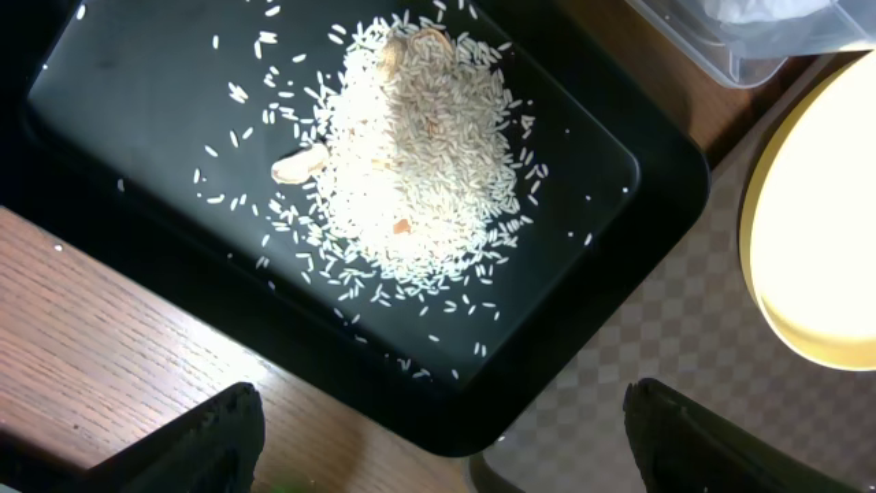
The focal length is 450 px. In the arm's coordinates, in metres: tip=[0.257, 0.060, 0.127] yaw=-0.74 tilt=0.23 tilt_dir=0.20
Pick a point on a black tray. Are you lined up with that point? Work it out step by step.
Black tray: pixel (118, 117)
Going straight down, the gripper lands at: (404, 243)
Gap right in the picture: about -0.124 m
Gap up in the picture: about 0.060 m
Picture right, in the arm's axes = (cos(yaw), sin(yaw)) = (cos(-0.74), sin(-0.74)) = (0.738, -0.674)
Picture up, in the arm's axes = (-sin(yaw), cos(yaw)) = (0.674, 0.738)
Move = gap right * picture right + gap up * picture up = -0.124 * (0.738, -0.674) + 0.060 * (0.674, 0.738) = (-0.051, 0.128) m
New position = tip + move = (0.257, 0.060) + (-0.051, 0.128) = (0.206, 0.188) m
Distance to move = sqrt((-0.051)^2 + 0.128^2) = 0.138 m
Lined up (within 0.02 m)? 0.138 >= 0.02, so no
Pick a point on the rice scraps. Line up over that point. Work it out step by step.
Rice scraps: pixel (409, 151)
Going straight down, the gripper lands at: (404, 243)
Gap right in the picture: about 0.003 m
Gap up in the picture: about 0.045 m
Picture right, in the arm's axes = (cos(yaw), sin(yaw)) = (cos(-0.74), sin(-0.74)) = (0.738, -0.674)
Picture up, in the arm's axes = (-sin(yaw), cos(yaw)) = (0.674, 0.738)
Move = gap right * picture right + gap up * picture up = 0.003 * (0.738, -0.674) + 0.045 * (0.674, 0.738) = (0.033, 0.031) m
New position = tip + move = (0.257, 0.060) + (0.033, 0.031) = (0.290, 0.091) m
Distance to move = sqrt(0.033^2 + 0.031^2) = 0.045 m
Lined up to begin with (within 0.02 m)? 0.045 >= 0.02, so no
